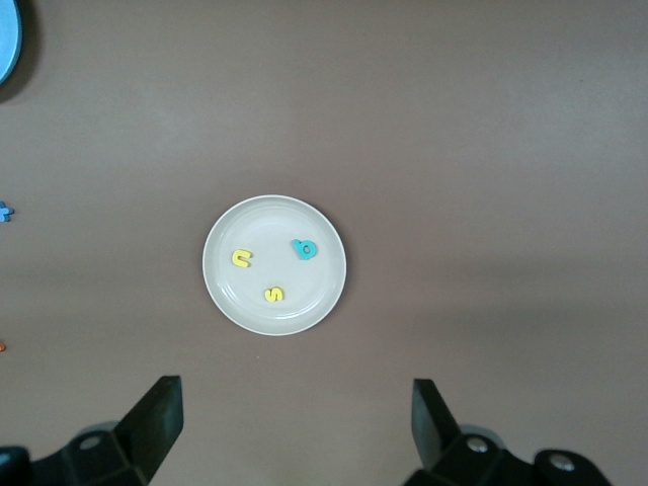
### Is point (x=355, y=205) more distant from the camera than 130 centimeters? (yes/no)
No.

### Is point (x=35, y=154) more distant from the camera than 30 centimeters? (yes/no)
Yes.

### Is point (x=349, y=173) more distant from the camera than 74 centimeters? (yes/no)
No.

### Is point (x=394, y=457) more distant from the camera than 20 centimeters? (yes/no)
Yes.

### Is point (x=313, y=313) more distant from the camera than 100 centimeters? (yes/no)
No.

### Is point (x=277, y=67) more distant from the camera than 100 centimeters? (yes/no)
No.

